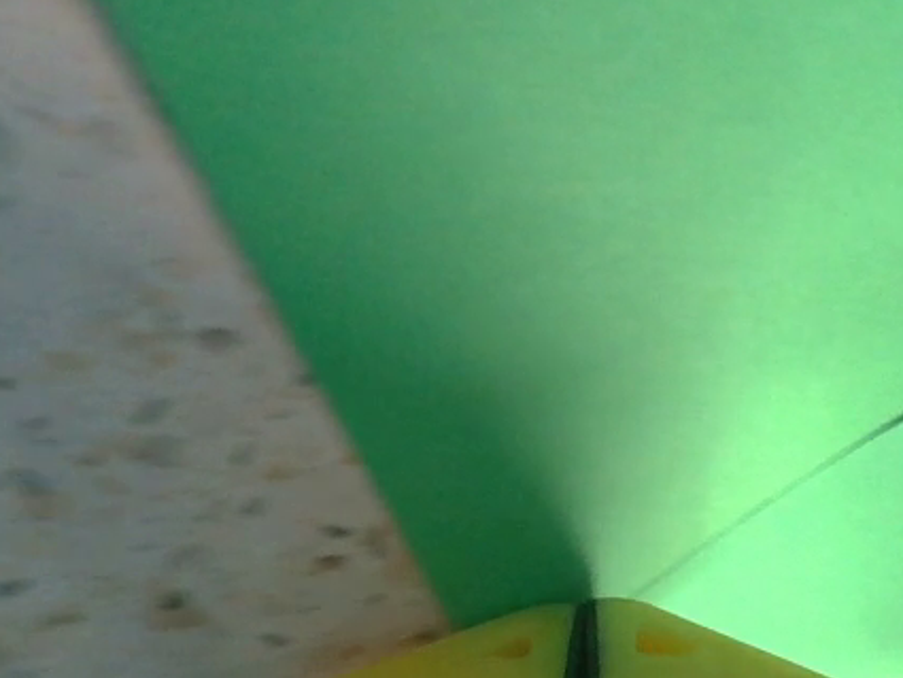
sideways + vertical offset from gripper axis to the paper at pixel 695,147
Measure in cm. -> right by 1.0cm, up by 5.4cm
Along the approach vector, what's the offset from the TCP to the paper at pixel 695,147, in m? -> 0.009m
